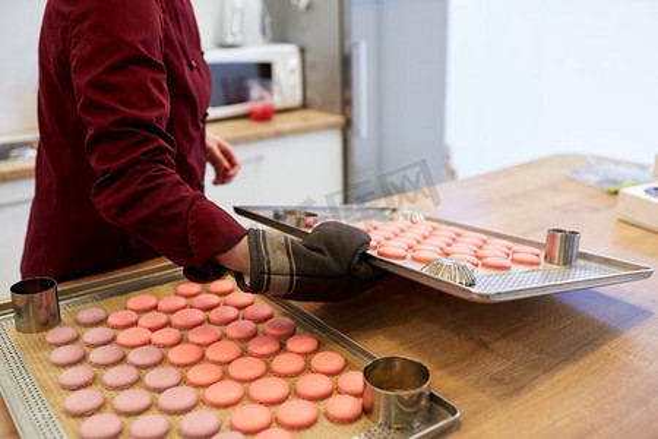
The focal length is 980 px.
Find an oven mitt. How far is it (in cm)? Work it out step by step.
Position in the image: (310, 264)
Edge pixels: (236, 272), (380, 269)
Span in pixels = √((380 - 236)² + (272 - 269)²) = 144 px
Actual span ≈ 22.3 cm
Distance from the camera = focal length · actual span / span in pixels = 980 · 22.3 / 144 = 151.8 cm
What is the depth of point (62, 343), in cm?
149.2
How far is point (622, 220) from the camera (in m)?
2.070
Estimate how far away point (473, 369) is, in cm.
143.8
